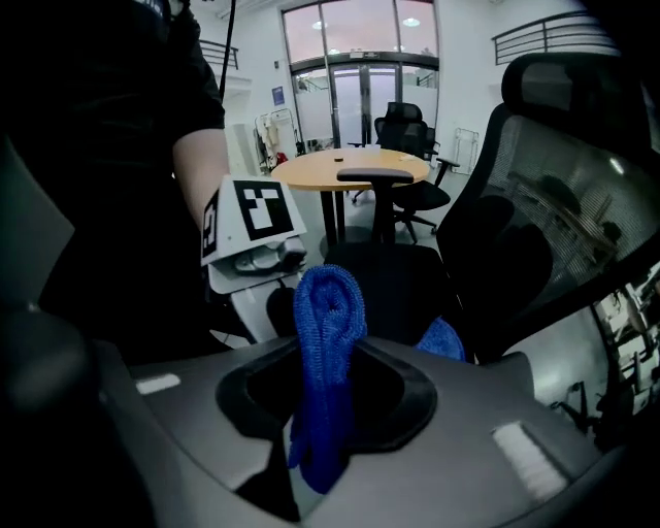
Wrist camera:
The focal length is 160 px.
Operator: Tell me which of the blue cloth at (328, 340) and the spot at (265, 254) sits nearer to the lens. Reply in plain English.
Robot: That's the blue cloth at (328, 340).
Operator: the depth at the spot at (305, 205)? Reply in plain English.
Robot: The depth is 84.6 in.
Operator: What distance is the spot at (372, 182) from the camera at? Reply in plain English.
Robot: Maybe 18.4 in.
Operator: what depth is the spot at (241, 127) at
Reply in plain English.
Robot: 119.9 in, roughly.
